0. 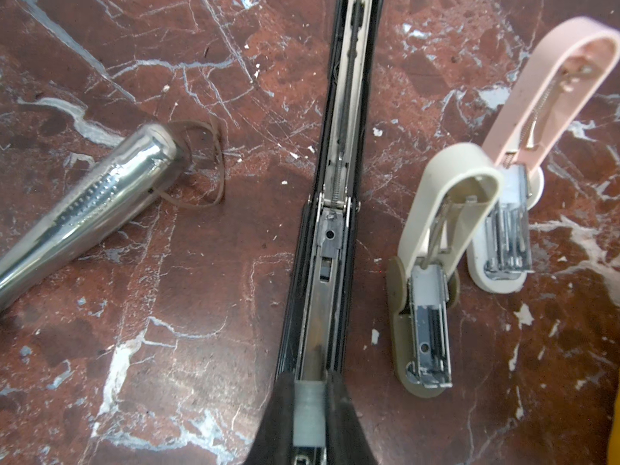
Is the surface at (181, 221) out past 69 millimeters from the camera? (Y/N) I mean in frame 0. Y
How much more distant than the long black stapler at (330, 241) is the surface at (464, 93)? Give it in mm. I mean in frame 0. 43 millimeters
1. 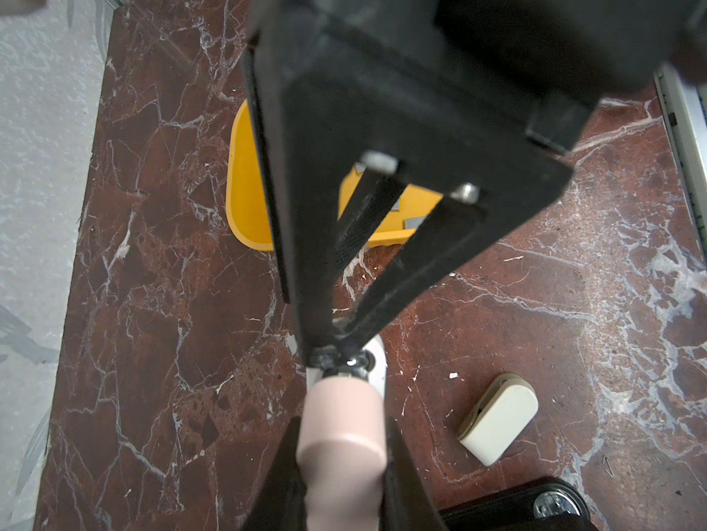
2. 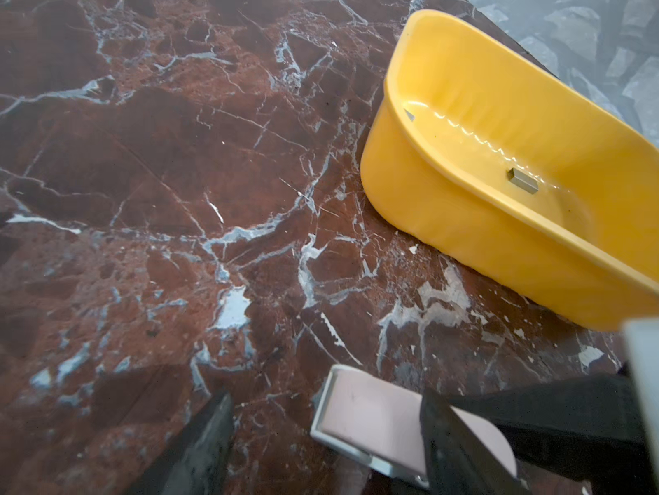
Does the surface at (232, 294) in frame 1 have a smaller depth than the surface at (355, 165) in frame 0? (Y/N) N
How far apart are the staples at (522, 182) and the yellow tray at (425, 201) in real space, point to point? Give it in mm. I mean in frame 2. 154 millimeters
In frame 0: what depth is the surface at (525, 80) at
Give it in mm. 112 millimeters
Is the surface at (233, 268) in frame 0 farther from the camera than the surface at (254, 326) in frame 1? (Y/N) N
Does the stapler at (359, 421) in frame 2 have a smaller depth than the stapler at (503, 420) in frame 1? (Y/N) Y
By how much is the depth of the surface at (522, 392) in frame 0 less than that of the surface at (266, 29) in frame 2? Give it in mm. 101 millimeters
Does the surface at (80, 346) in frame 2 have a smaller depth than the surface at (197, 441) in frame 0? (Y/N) Y
